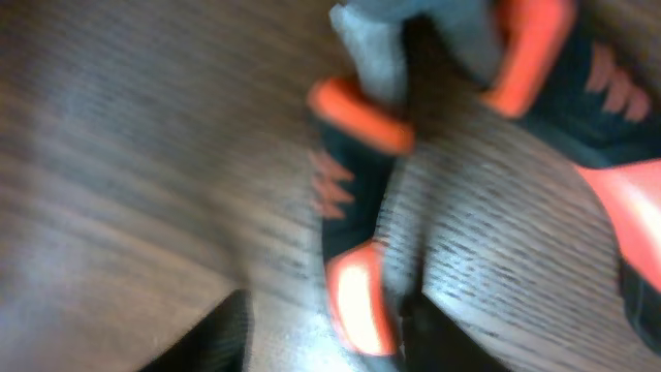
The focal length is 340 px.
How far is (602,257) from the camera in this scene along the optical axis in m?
0.084

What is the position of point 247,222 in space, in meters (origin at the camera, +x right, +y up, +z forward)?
(-0.021, -0.010, 0.087)

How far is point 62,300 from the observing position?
0.110 meters

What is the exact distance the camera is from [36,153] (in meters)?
0.082

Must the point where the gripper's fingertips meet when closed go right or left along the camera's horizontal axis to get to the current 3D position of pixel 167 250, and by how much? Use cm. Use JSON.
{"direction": "left", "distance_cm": 4.5}

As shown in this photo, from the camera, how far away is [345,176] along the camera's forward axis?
0.182 ft

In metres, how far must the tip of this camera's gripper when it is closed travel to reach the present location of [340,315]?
0.026

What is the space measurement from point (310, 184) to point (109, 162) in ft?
0.162

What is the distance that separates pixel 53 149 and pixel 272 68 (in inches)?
2.33

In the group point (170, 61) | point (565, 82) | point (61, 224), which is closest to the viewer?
point (565, 82)

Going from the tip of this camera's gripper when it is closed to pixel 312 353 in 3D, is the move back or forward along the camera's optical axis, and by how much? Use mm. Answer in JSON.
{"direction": "forward", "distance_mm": 19}

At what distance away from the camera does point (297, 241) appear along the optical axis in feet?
0.293

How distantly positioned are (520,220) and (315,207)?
50 mm

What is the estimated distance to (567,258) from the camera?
85 millimetres

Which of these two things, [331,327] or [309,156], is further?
[331,327]

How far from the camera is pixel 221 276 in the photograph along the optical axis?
0.322ft

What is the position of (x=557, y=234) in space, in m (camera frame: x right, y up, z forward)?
(0.057, -0.012, 0.082)

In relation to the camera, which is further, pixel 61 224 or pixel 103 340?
pixel 103 340

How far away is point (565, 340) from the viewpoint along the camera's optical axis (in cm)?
10.1

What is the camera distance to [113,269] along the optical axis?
10.0 centimetres

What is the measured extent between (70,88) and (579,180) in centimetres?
11.4

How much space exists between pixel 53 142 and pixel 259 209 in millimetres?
52

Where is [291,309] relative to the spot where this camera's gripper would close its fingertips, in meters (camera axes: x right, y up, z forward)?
(-0.011, -0.004, 0.008)

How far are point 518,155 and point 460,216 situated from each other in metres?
0.019

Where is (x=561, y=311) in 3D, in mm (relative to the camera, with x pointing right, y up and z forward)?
(67, -36, 95)

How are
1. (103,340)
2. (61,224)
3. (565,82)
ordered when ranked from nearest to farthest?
(565,82) < (61,224) < (103,340)

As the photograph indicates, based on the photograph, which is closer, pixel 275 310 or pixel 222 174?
pixel 222 174
